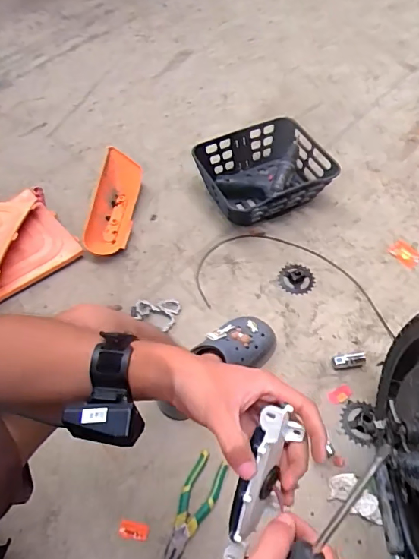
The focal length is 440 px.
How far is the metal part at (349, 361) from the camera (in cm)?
92.6
